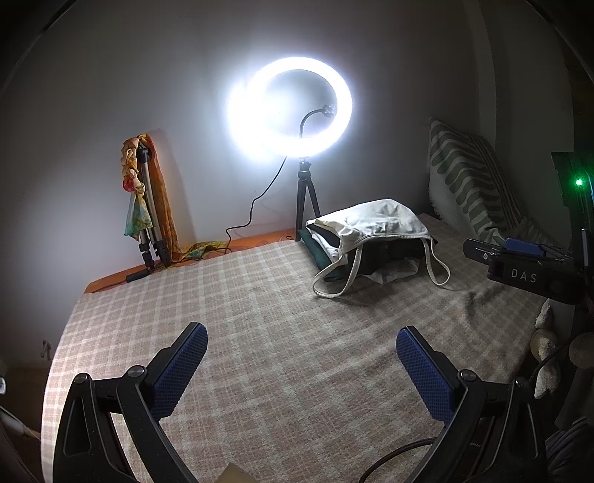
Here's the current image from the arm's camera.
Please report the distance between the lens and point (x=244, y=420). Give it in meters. 0.208 meters
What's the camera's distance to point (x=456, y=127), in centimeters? 71.3 centimeters
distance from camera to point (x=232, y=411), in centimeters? 21.7 centimeters
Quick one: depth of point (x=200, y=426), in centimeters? 19.3 centimeters
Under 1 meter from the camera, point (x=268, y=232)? yes
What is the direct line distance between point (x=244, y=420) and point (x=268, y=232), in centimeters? 49.9 centimeters
